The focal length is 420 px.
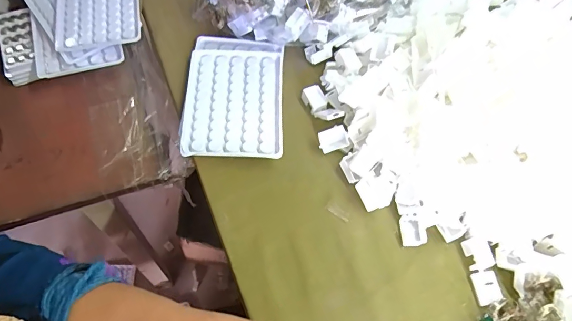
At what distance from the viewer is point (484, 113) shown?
383 mm

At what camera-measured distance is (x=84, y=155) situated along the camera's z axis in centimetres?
42.8

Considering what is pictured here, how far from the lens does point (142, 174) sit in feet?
1.392

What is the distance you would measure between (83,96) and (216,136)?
0.186 m

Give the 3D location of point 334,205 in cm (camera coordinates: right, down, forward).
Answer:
(4.4, 4.2, 38.2)

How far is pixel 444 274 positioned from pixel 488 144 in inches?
4.76

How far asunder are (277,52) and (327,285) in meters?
0.243

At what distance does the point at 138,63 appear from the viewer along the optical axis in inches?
18.64

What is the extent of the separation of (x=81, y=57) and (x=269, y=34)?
0.673ft

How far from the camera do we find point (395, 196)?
1.241 feet

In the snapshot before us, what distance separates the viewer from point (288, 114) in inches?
16.70

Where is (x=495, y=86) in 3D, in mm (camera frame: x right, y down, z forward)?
(184, -64, 387)

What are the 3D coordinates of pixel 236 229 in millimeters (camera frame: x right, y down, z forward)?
(-44, 62, 364)

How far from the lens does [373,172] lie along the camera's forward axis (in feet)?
1.254

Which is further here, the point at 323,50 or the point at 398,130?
the point at 323,50

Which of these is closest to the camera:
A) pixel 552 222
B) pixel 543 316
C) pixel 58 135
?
pixel 543 316

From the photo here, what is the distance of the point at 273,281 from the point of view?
34.2 cm

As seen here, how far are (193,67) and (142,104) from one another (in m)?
0.079

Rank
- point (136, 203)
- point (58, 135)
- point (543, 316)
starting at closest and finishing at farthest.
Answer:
point (543, 316) < point (58, 135) < point (136, 203)

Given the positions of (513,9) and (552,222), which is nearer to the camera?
(552,222)

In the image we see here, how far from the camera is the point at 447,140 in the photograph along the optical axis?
38.3 cm

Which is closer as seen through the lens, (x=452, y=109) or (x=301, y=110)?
(x=452, y=109)

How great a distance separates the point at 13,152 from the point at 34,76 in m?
0.094
